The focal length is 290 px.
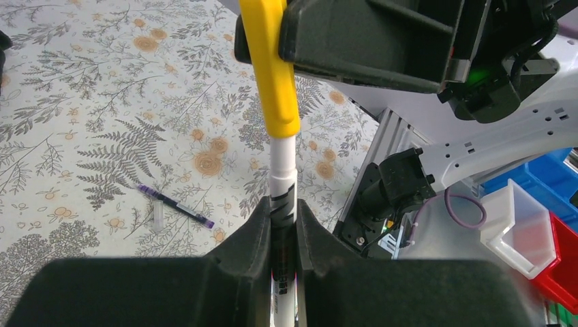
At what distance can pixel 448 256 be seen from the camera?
1.932 ft

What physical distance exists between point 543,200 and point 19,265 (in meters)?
0.966

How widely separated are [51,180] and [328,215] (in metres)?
0.402

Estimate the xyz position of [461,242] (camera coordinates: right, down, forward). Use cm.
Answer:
(36.9, 16.4, 62.6)

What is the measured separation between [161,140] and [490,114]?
16.57 inches

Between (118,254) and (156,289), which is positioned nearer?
(156,289)

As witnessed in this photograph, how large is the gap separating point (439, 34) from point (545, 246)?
2.417ft

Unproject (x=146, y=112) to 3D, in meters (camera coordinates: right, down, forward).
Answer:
(-0.229, -0.086, 0.465)

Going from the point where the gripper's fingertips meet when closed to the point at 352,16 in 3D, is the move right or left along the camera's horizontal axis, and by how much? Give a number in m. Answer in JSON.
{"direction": "right", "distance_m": 0.020}

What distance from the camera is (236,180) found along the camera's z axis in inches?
18.62

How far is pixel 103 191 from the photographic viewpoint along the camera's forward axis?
0.381 metres

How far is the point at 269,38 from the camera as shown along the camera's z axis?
0.074 metres

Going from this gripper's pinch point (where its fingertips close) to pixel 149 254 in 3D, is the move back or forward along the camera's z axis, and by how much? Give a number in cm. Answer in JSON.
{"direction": "forward", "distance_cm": 21.9}

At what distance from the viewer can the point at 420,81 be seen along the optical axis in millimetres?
112

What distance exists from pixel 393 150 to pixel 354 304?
69.2 cm

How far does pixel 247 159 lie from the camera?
50.2cm

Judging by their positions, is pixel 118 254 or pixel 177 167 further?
pixel 177 167

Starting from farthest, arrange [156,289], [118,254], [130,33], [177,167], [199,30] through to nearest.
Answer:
[199,30] > [130,33] > [177,167] > [118,254] > [156,289]

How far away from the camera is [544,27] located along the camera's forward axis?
7.73 inches

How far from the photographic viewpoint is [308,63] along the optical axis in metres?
0.077

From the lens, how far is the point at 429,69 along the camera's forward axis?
117 mm

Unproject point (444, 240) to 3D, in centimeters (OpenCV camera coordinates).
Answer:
(32.0, 15.4, 60.6)

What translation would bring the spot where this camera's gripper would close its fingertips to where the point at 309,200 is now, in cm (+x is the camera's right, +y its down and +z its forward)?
(3.6, 4.1, 36.5)

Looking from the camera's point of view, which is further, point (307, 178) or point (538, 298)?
point (538, 298)

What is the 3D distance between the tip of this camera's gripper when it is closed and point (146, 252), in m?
0.297

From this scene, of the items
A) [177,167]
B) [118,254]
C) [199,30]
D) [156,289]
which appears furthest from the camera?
[199,30]

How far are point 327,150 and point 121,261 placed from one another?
1.867ft
